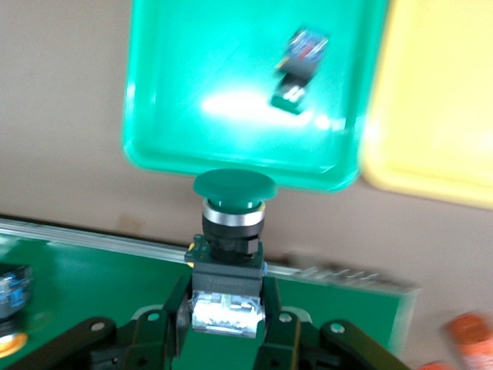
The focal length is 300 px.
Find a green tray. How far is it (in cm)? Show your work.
Position in the image: (202, 81)
Edge pixels: (128, 76), (368, 96)
Apparent size = √((368 - 128)² + (96 - 76)²) = 241 px
Actual size ≈ 24.9 cm
Distance = focal length · actual size / apparent size = 300 · 24.9 / 241 = 31.0 cm
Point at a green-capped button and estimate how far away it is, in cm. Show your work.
Position in the image: (233, 190)
Edge pixels: (195, 190), (277, 190)
Apparent size = 277 - 195 = 82 px
Actual size ≈ 4.0 cm
Distance = focal length · actual size / apparent size = 300 · 4.0 / 82 = 14.6 cm
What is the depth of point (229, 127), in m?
0.332
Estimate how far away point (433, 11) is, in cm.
31.4
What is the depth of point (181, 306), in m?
0.130
